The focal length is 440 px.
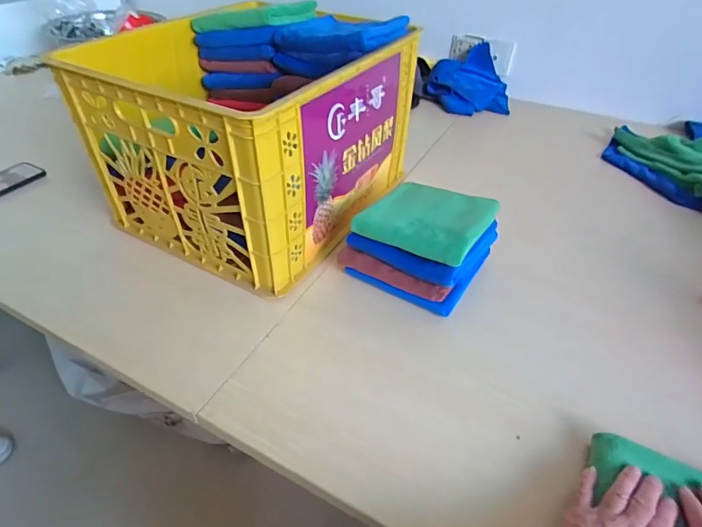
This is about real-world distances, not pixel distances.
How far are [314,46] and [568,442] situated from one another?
2.184 ft

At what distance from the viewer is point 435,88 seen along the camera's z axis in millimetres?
1335

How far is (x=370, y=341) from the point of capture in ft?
1.897

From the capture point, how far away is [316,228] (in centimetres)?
69.3

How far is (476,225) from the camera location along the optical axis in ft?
2.040

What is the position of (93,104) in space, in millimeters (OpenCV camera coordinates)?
(-368, -227, 625)

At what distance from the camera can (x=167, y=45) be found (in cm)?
80.3

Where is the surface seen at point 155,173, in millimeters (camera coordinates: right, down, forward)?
(-286, -131, 640)

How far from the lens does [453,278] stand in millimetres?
602

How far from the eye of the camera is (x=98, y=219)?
80.1cm

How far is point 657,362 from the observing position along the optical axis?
61.5 cm

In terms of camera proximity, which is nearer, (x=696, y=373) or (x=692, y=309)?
(x=696, y=373)

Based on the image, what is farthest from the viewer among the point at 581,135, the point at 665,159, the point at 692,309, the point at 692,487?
the point at 581,135

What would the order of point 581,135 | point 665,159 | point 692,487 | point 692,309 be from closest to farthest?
point 692,487 < point 692,309 < point 665,159 < point 581,135

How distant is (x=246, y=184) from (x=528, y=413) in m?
0.437

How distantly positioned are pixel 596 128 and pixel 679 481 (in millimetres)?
1016

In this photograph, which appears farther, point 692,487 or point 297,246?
point 297,246

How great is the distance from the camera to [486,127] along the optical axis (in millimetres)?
1282

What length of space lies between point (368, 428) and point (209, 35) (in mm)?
756

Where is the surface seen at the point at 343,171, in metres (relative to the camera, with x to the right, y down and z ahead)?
(-0.011, -0.144, 0.687)

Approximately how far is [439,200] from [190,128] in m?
0.368

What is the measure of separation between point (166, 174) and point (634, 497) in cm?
66.8

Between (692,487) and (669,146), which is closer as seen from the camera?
(692,487)
